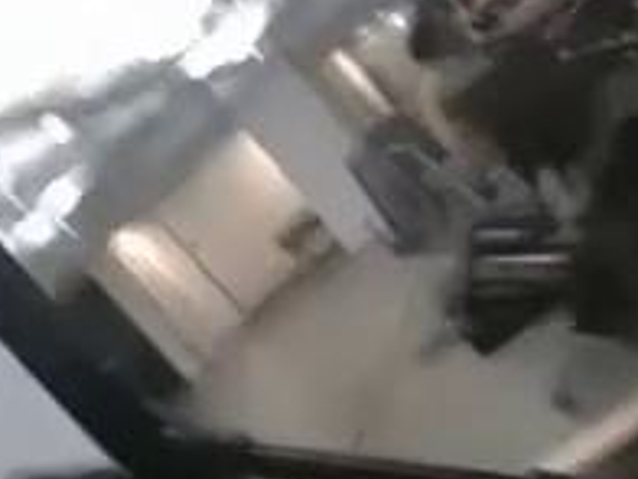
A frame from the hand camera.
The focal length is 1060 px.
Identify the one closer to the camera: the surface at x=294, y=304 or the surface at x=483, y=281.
the surface at x=483, y=281
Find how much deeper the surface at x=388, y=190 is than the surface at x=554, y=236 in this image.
11.7 ft
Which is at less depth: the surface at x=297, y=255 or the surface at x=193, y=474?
the surface at x=193, y=474
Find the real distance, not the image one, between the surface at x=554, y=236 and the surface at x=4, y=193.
12.3 ft
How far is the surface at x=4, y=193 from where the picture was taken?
13.2 ft
